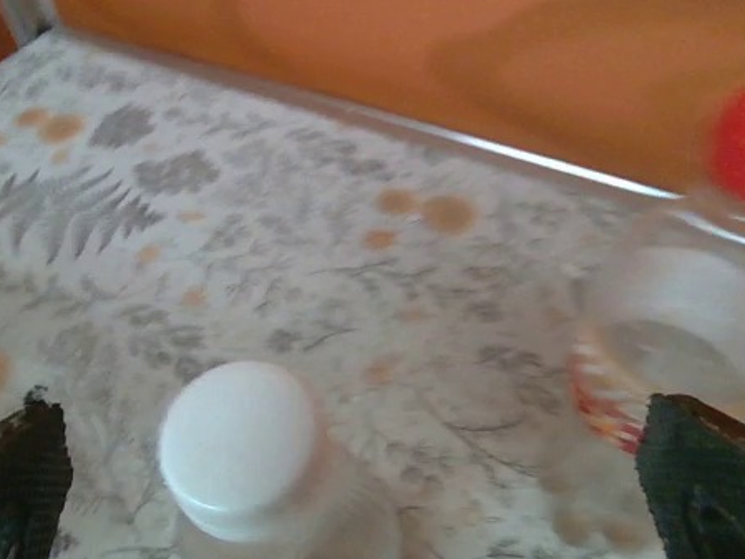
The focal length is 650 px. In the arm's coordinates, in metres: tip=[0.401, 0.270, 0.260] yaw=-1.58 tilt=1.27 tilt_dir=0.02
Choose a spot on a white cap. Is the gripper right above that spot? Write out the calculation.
White cap: pixel (238, 450)
Going straight down, the gripper lands: below the image
Gap right in the image ≈ -0.031 m
Gap up in the image ≈ 0.023 m
Image right, in the arm's axes = (cos(yaw), sin(yaw)) = (cos(-1.58), sin(-1.58)) = (-0.009, -1.000)
Image up, in the arm's axes = (-sin(yaw), cos(yaw)) = (1.000, -0.009)
Move = gap right × image right + gap up × image up = -0.031 × (-0.009, -1.000) + 0.023 × (1.000, -0.009) = (0.023, 0.031) m
Goal = tip + move = (0.401, 0.270) + (0.023, 0.031) = (0.424, 0.301) m
Distance to move = √(0.023² + 0.031²) = 0.039 m
Lined up (within 0.02 m)? 0.039 ≥ 0.02, so no
